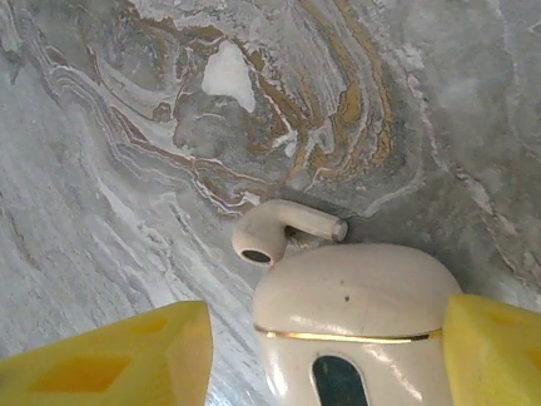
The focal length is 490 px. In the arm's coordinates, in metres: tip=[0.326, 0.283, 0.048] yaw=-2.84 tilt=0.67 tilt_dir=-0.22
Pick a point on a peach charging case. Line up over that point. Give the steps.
Peach charging case: pixel (353, 336)
Spot straight below the gripper: (355, 300)
Gap right in the image ~ 0.001 m
Gap up in the image ~ -0.008 m
Image right, in the arm's axes = (cos(yaw), sin(yaw)) = (cos(-2.84), sin(-2.84)) = (-0.955, -0.297)
Image up, in the arm's axes = (-sin(yaw), cos(yaw)) = (0.297, -0.955)
Move = gap right * image right + gap up * image up = 0.001 * (-0.955, -0.297) + (-0.008) * (0.297, -0.955) = (-0.003, 0.007) m
New position = tip + move = (0.326, 0.283) + (-0.003, 0.007) = (0.323, 0.290) m
Distance to move = sqrt((-0.003)**2 + 0.007**2) = 0.008 m
Already lined up (within 0.02 m)? 0.008 < 0.02, so yes
